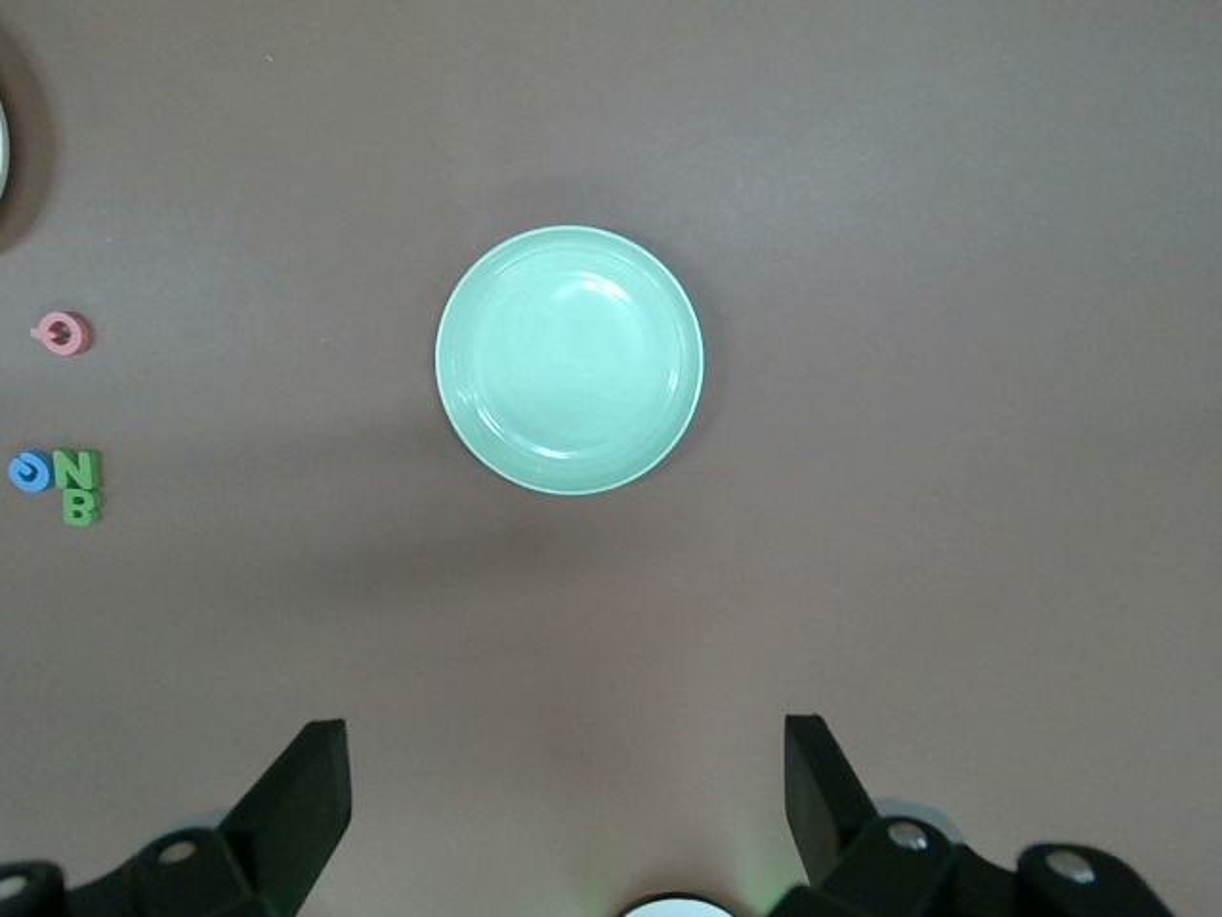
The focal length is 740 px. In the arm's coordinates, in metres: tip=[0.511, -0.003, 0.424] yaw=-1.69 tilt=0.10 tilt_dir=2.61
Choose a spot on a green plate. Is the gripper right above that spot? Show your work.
Green plate: pixel (569, 362)
Spot straight below the gripper: (617, 425)
Gap right in the picture ≈ -0.036 m
Gap up in the picture ≈ 0.050 m
Picture right, in the arm's axes = (cos(yaw), sin(yaw)) = (cos(-1.69), sin(-1.69)) = (-0.119, -0.993)
Picture up, in the arm's axes = (-sin(yaw), cos(yaw)) = (0.993, -0.119)
Move = gap right × picture right + gap up × picture up = -0.036 × (-0.119, -0.993) + 0.050 × (0.993, -0.119) = (0.054, 0.030) m
Goal = tip + move = (0.511, -0.003) + (0.054, 0.030) = (0.565, 0.027) m
Length of the move = √(0.054² + 0.030²) = 0.062 m
Lined up (within 0.02 m)? 0.062 ≥ 0.02, so no
